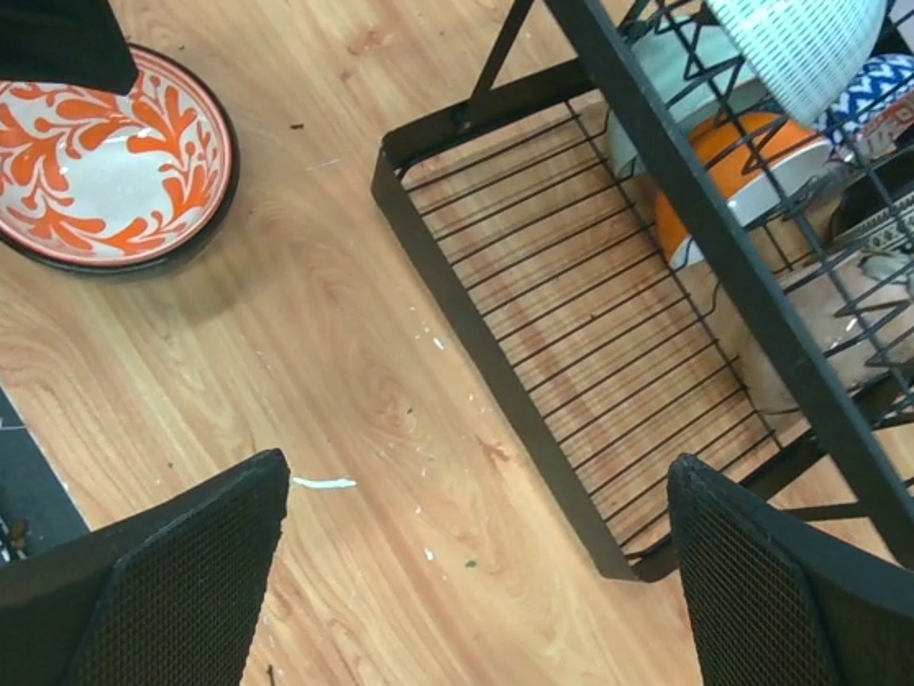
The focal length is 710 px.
Determine how far the end effector tips are from the orange leaf-print bowl at (97, 173). Roughly is fine.
0.33 m
